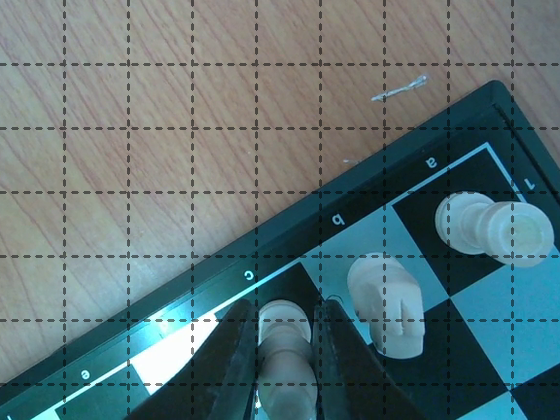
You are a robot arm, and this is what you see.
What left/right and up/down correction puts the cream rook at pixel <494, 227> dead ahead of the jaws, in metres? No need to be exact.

right 0.04 m; up 0.03 m

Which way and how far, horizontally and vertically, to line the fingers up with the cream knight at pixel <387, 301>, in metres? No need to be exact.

right 0.02 m; up 0.02 m

